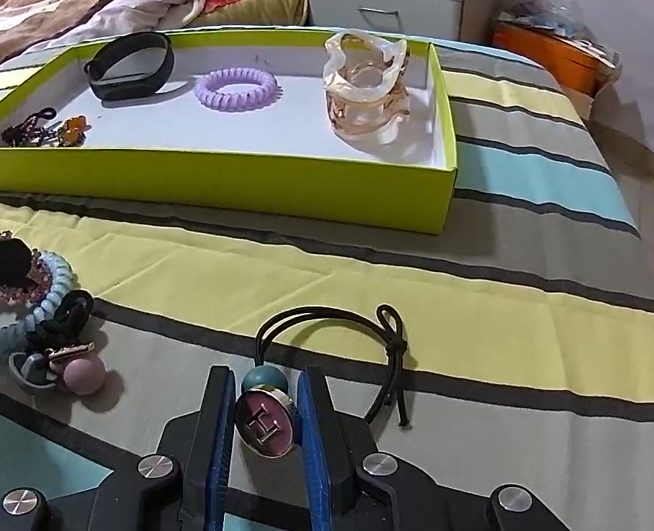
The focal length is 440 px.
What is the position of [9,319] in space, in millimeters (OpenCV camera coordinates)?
(-130, 23, 149)

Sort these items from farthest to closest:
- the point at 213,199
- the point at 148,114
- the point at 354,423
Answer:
the point at 148,114, the point at 213,199, the point at 354,423

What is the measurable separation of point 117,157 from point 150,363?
0.094 m

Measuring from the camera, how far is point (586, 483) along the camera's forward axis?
11.3cm

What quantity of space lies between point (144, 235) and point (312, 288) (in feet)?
0.260

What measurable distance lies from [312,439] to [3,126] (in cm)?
28.5

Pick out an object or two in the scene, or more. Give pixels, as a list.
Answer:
- small bobble hair tie [63,366]
- black elastic hair tie [330,344]

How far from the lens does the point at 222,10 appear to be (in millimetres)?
827

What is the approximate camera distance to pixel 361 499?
7.5 centimetres

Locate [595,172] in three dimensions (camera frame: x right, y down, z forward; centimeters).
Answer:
(16.1, -5.4, 22.5)

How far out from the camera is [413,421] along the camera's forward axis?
0.131 meters

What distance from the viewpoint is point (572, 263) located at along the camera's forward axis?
0.176 metres

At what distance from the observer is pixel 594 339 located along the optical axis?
15.0 cm

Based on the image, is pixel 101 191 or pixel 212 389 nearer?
pixel 212 389

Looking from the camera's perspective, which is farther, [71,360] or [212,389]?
[71,360]

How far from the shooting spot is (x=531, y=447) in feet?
0.404

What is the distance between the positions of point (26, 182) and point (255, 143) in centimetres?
12.8

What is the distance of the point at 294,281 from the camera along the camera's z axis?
16.7 cm
